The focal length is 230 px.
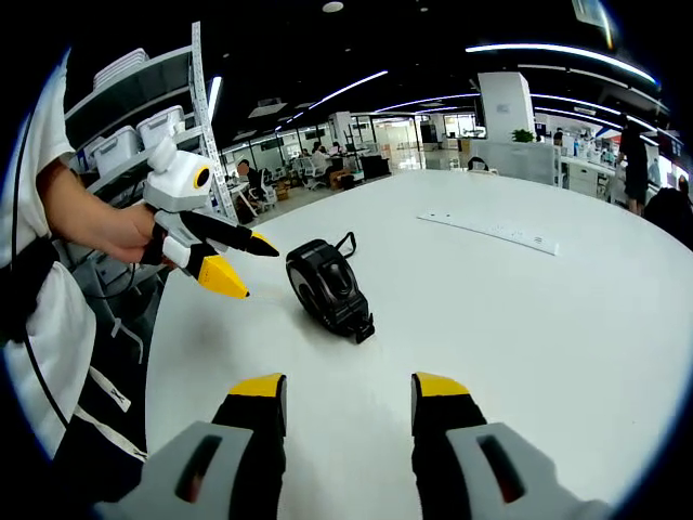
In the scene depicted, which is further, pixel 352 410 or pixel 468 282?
pixel 468 282

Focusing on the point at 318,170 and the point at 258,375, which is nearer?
the point at 258,375

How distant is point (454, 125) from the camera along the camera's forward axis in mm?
4521

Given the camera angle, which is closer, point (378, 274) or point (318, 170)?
point (378, 274)

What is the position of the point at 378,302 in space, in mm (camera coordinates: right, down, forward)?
(32, 41, 262)

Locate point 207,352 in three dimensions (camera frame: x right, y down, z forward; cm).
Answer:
(-18.2, 10.8, 23.4)

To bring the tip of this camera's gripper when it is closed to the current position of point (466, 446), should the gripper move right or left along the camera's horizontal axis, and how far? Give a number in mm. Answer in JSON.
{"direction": "right", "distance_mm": 30}

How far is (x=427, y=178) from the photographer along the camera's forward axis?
2.740 feet

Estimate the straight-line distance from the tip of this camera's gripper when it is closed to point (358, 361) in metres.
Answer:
0.075

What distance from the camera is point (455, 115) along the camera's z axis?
4.383m

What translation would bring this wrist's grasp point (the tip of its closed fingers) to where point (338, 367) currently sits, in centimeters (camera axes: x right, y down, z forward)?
(-1.5, 2.9, 6.8)

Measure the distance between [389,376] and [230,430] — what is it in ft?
0.481

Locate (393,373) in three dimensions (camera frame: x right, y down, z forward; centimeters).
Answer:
(3.6, 9.0, 17.8)

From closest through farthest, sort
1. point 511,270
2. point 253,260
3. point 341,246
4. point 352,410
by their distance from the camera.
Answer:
point 352,410, point 511,270, point 341,246, point 253,260

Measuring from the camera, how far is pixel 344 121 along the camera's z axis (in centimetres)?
503.8

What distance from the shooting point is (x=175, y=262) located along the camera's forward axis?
0.548ft

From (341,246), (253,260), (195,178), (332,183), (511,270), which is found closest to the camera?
(195,178)

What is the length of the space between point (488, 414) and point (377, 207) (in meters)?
0.534

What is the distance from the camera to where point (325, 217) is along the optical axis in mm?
594

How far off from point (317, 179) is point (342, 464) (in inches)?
199.84

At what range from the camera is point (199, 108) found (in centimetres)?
72.5

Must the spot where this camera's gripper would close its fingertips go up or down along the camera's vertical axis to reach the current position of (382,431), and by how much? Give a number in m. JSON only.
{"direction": "down", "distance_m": 0.057}

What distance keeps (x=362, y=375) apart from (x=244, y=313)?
198 mm

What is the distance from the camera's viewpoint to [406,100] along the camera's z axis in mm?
4630

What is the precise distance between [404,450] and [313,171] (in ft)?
16.553

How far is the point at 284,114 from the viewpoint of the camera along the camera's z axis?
15.234ft

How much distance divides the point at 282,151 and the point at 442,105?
14.164ft
